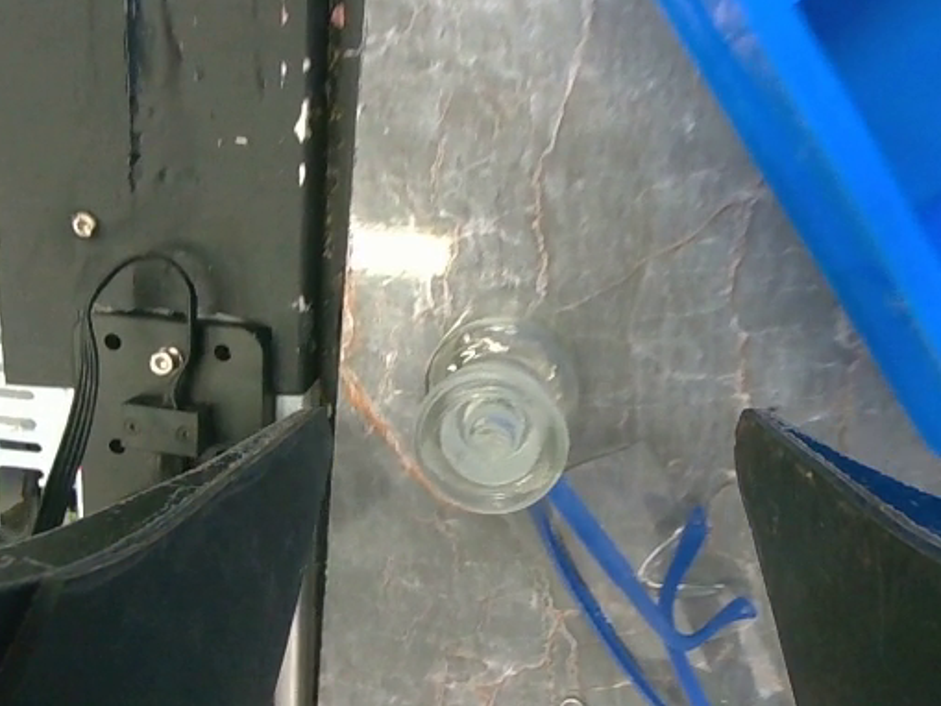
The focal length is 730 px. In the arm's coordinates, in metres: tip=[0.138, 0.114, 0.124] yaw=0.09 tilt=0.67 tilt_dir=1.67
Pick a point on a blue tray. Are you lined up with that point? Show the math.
Blue tray: at (914, 54)
Spot straight below the gripper: (531, 399)
Error right in the image ≈ 0.123 m
Error up in the image ≈ 0.092 m
Image right, in the arm's axes = (cos(yaw), sin(yaw)) = (cos(0.09), sin(0.09)) = (0.996, 0.090)
Image up, in the arm's axes = (-sin(yaw), cos(yaw)) = (-0.090, 0.996)
Move = error right · image right + error up · image up = 0.123 · (0.996, 0.090) + 0.092 · (-0.090, 0.996) = (0.114, 0.103) m
Target = tip + move = (0.138, 0.114) + (0.114, 0.103) = (0.252, 0.217) m
Distance to move = √(0.114² + 0.103²) = 0.154 m
Lined up (within 0.02 m)? 0.154 ≥ 0.02, so no
